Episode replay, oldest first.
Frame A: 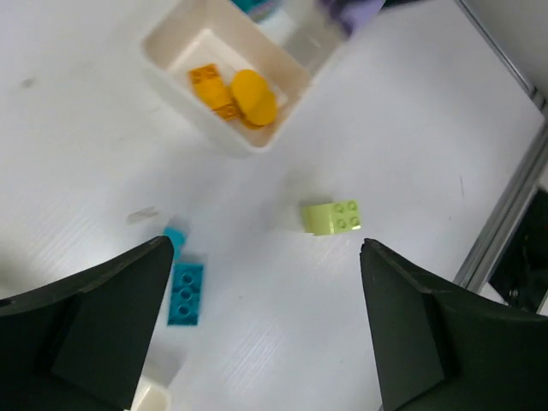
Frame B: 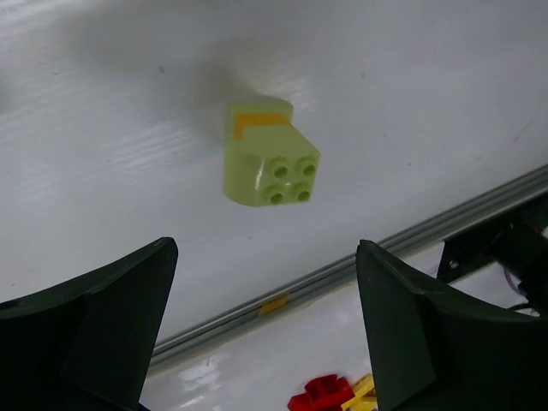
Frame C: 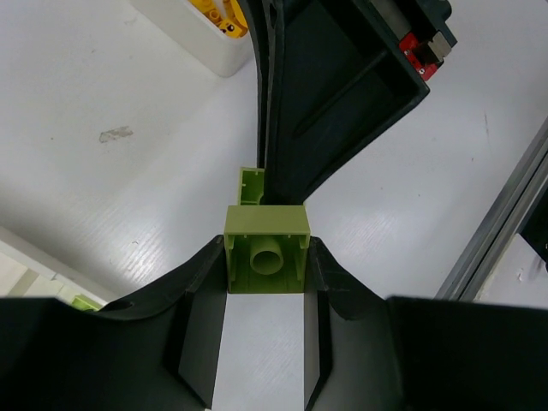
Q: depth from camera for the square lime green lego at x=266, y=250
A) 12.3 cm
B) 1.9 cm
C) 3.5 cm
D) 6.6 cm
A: A)
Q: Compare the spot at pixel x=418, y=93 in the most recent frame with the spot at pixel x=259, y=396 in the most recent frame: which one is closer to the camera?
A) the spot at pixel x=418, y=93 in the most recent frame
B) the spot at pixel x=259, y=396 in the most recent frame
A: A)
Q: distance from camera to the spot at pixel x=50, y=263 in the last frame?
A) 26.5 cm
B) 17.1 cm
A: A)
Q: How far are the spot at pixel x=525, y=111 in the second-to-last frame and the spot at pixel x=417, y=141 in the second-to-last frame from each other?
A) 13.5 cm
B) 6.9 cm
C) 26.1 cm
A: A)
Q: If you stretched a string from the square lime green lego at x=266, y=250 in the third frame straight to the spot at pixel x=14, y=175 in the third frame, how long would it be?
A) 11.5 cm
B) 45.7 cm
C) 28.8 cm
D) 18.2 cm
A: C)
